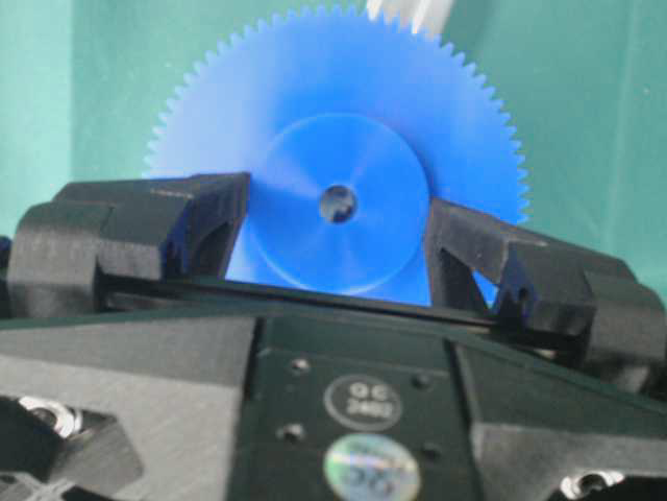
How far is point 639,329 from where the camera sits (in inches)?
4.52

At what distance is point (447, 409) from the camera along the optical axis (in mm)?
84

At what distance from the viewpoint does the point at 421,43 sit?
17.4 centimetres

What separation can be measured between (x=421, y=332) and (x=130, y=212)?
0.059 m

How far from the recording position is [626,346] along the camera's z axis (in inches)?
4.47

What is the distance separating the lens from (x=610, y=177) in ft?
1.043

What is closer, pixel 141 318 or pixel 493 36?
pixel 141 318

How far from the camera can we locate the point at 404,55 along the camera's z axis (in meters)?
0.174

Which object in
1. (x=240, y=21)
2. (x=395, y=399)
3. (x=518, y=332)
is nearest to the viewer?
(x=395, y=399)

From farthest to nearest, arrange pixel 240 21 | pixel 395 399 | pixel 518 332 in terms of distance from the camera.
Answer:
pixel 240 21 > pixel 518 332 > pixel 395 399

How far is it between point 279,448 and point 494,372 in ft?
0.114

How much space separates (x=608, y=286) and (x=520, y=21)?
0.685 ft

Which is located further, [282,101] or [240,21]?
[240,21]

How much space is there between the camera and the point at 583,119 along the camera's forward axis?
31.0 centimetres

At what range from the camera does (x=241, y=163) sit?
6.97 inches

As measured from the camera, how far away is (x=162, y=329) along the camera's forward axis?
96 mm

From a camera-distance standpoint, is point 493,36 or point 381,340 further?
point 493,36

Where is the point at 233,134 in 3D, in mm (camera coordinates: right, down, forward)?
(-25, -33, 176)

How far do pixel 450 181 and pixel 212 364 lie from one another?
0.108 m

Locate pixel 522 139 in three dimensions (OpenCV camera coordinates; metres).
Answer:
(0.088, -0.055, 0.308)

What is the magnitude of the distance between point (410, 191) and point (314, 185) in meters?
0.025

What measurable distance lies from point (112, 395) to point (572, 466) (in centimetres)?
6.0

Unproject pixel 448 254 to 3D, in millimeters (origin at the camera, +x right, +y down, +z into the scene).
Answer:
(30, -1, 169)
